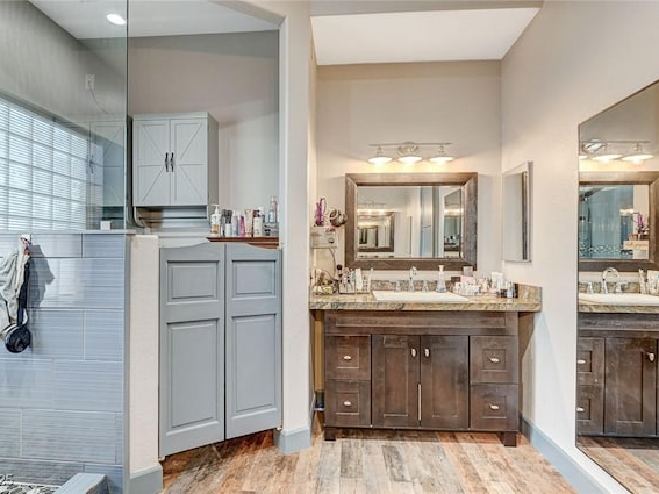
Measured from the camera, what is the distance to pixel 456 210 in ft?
10.8

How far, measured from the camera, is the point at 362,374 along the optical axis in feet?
8.67

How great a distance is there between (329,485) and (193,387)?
0.93 m

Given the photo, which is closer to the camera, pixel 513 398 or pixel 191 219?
pixel 513 398

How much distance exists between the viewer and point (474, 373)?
262 centimetres

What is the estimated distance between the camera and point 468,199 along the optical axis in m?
3.28

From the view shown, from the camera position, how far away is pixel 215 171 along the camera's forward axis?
124 inches

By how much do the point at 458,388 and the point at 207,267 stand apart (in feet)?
5.98

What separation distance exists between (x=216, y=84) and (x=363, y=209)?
1.61 m

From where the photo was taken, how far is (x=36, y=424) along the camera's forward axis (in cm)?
190

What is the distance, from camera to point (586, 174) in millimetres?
2069

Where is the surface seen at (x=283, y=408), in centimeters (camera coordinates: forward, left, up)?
(250, 30, -105)

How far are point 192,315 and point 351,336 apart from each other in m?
1.06

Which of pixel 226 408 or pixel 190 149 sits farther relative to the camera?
pixel 190 149

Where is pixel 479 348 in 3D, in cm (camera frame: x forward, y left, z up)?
(263, -100, -68)

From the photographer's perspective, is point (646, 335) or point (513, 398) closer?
point (646, 335)

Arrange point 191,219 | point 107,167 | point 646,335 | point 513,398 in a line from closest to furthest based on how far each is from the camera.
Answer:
point 646,335
point 107,167
point 513,398
point 191,219

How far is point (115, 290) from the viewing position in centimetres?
188

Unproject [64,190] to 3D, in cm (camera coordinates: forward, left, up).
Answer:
(207, 144, 31)

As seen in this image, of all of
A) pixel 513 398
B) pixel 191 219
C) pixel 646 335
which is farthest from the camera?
pixel 191 219

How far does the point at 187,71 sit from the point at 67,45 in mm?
867

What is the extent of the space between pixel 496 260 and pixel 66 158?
3148mm

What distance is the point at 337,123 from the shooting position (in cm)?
331
